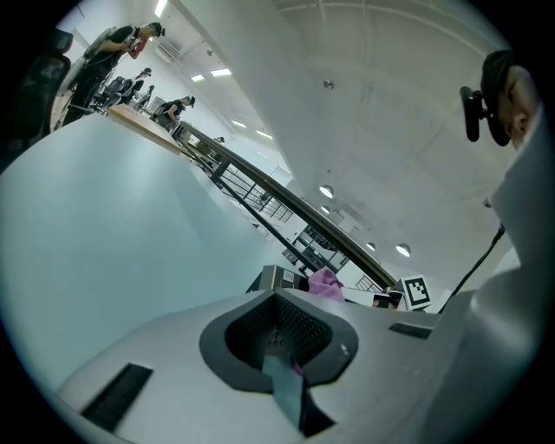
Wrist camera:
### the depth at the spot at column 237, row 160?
90.6 centimetres

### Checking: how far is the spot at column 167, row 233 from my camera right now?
21.7 centimetres

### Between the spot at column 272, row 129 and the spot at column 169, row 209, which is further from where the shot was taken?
The spot at column 272, row 129

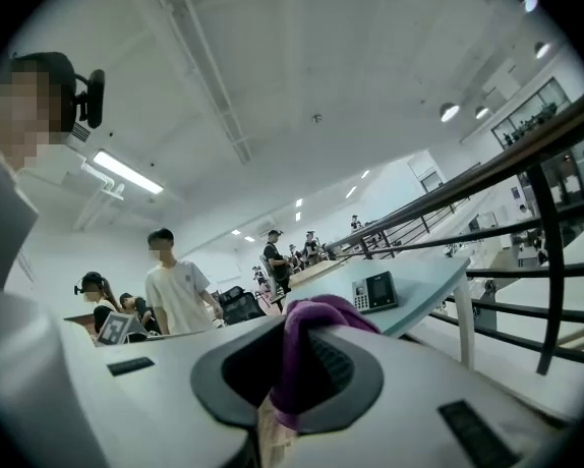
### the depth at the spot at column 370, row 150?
320.2 centimetres

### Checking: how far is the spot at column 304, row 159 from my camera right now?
316.3 centimetres

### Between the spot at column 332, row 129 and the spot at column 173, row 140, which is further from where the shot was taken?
The spot at column 332, row 129

